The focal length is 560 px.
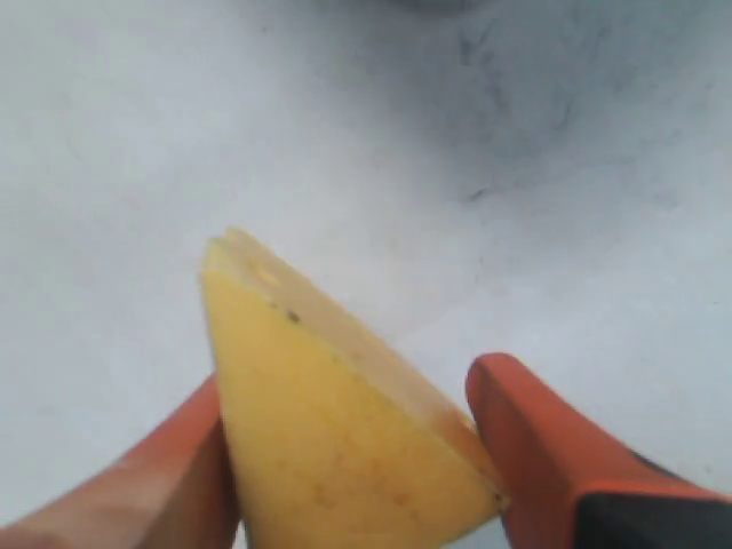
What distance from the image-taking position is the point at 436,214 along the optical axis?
0.535 feet

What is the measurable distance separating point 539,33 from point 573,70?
1.4 cm

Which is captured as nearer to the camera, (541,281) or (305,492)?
(305,492)

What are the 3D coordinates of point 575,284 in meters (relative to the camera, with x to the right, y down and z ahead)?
(0.063, 0.010, 0.169)

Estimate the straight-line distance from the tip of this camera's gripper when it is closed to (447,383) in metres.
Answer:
0.06

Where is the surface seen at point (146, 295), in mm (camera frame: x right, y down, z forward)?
(-62, 13, 163)

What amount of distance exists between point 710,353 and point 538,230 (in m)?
0.07

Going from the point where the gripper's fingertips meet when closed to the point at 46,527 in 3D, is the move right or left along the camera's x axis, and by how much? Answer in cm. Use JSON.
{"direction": "left", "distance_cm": 3.8}

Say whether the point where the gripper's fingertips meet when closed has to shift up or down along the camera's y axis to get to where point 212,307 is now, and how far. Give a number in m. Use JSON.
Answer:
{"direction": "up", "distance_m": 0.025}

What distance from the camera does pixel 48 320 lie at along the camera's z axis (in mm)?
163

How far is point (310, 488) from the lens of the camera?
86 mm

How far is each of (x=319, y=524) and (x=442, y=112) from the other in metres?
0.11

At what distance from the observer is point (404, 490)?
0.284 ft

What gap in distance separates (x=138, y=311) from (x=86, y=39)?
7.5cm

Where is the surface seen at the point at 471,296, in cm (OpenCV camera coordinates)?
(3.2, 1.4, 16.8)

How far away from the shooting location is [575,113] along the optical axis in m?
0.16

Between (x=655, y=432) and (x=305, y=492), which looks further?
(x=655, y=432)

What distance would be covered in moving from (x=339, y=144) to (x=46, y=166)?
0.08m

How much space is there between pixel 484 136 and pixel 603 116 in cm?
3.4

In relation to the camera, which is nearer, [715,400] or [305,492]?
[305,492]

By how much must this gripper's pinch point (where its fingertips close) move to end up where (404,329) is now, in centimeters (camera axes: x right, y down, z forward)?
(1.0, -1.0, 4.9)

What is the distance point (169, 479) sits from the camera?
7.6cm

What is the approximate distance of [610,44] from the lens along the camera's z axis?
0.513 feet

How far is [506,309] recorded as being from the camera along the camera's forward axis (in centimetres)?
17.0

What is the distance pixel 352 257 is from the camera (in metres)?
0.16
